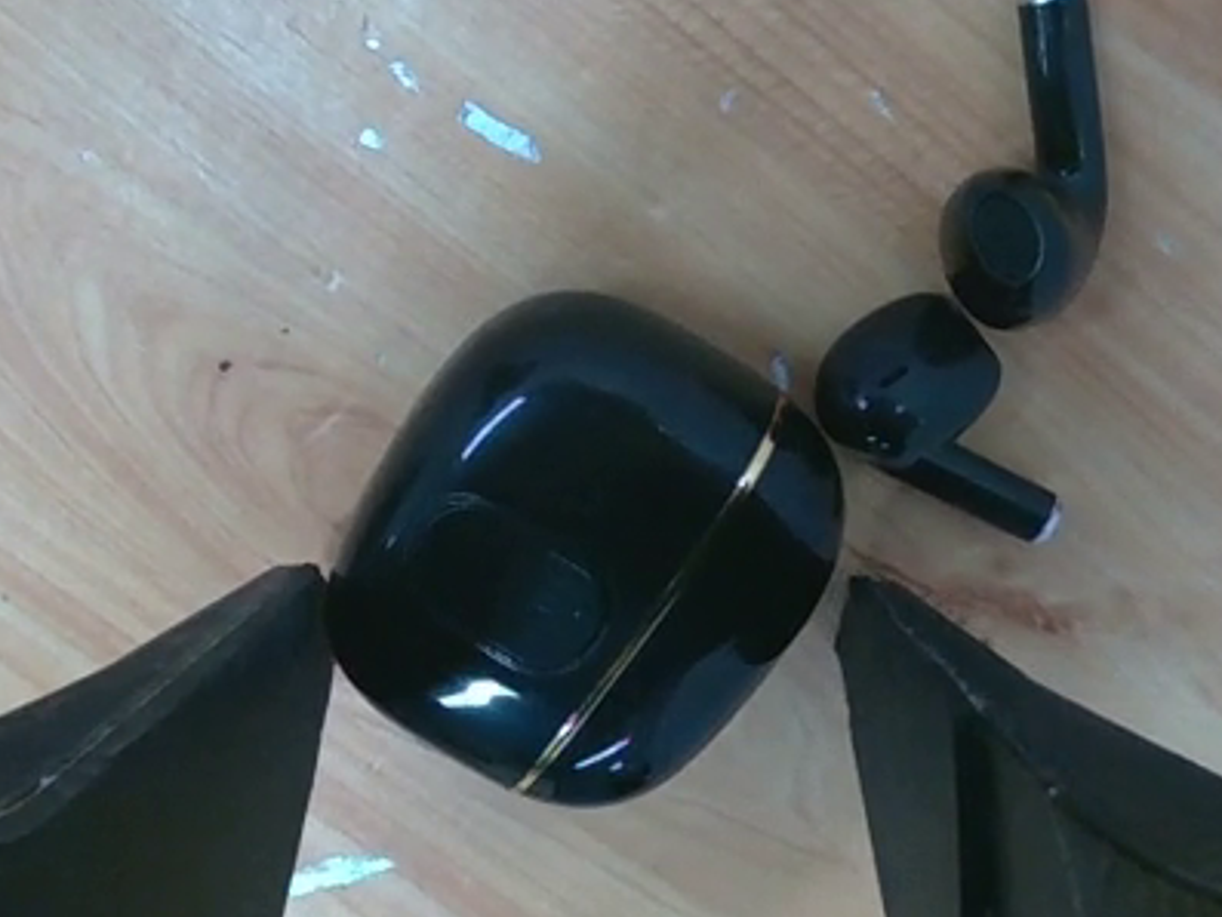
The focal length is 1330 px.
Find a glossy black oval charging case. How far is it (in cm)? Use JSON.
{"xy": [589, 549], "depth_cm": 12.6}
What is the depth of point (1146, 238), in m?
0.130
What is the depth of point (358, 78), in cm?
13.2
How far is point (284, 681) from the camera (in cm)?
13.3
